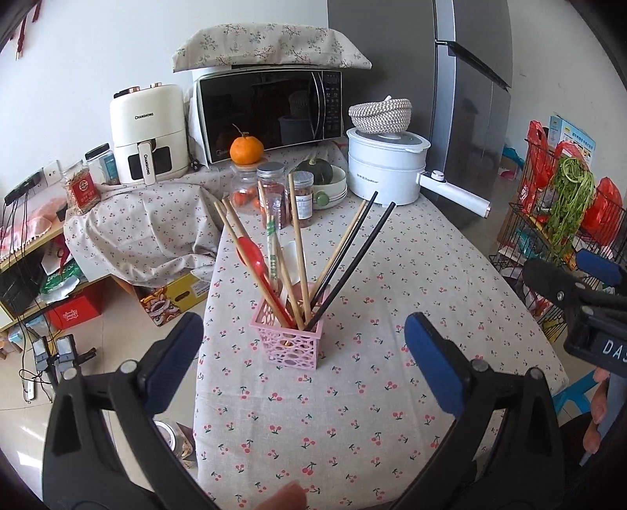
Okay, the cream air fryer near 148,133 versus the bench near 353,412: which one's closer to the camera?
The bench
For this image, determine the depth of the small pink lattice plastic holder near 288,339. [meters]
0.253 meters
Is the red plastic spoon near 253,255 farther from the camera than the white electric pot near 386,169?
No
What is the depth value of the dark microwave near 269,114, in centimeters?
60.9 centimeters
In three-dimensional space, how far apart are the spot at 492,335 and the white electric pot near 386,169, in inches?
17.4 inches
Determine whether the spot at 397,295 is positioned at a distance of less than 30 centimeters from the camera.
No
